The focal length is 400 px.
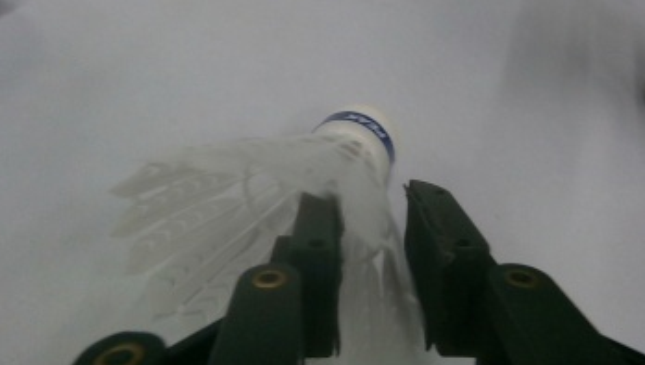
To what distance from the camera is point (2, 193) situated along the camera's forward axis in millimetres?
104

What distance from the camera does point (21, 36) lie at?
0.129m

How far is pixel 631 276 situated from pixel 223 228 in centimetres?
15.5

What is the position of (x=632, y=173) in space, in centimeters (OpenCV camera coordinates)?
(14.7, -0.4, 18.5)

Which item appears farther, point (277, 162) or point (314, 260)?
point (277, 162)

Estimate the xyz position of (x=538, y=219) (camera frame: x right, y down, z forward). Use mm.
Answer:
(83, 14, 152)

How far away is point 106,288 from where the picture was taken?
0.099 metres

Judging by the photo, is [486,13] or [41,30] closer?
[41,30]

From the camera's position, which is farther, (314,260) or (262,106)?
(262,106)

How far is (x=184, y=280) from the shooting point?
8.9cm

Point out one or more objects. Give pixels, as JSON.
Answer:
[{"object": "shuttlecock", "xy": [312, 176]}]

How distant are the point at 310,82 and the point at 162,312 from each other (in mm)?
99

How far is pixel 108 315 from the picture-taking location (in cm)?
9.6

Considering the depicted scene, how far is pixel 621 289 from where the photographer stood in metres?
0.146

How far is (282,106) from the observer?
0.474ft

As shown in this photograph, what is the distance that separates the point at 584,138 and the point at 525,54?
0.180ft

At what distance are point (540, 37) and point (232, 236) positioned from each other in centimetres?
21.4

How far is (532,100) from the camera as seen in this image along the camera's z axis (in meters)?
0.191
